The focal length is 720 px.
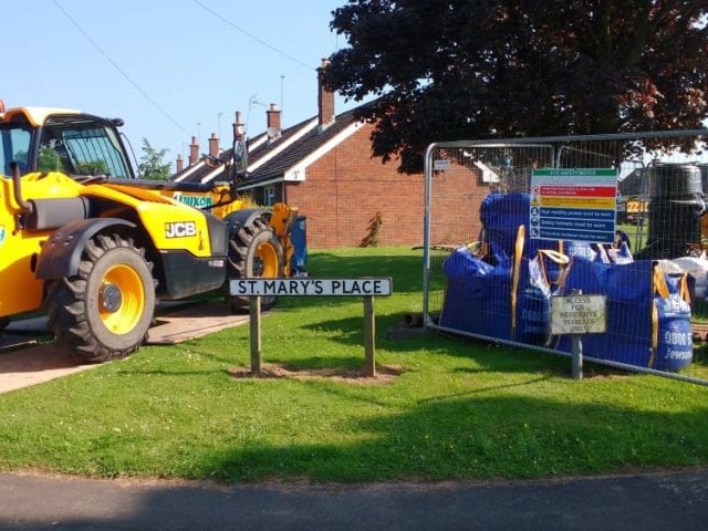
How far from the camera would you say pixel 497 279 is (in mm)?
7439

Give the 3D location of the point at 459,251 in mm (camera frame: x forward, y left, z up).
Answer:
(7811, -1153, 151)

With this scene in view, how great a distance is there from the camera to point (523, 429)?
16.2 feet

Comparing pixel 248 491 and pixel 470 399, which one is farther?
pixel 470 399

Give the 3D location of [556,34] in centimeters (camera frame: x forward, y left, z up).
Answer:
(1287, -366, 415)

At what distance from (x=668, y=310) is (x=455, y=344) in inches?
86.4

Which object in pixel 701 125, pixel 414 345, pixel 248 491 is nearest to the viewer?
pixel 248 491

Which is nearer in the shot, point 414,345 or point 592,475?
point 592,475

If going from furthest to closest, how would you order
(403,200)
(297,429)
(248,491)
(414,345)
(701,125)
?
(403,200) > (701,125) > (414,345) > (297,429) > (248,491)

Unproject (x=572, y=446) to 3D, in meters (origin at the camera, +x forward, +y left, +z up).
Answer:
(4.74, -1.45, -1.20)

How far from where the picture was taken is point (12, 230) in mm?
6887

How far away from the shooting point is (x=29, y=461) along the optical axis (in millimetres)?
4776

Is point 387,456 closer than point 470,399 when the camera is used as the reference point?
Yes

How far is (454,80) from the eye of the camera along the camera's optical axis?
12.0 meters

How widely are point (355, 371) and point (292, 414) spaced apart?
1.29m

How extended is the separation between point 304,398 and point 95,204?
3.64 m

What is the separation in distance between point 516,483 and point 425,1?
31.9 ft

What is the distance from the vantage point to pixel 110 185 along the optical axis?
27.4ft

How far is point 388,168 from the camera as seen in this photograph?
26436 millimetres

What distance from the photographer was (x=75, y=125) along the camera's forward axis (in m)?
8.20

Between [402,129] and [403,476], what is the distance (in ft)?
30.5

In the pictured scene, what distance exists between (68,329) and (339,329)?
10.2ft

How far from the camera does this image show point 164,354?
741 cm
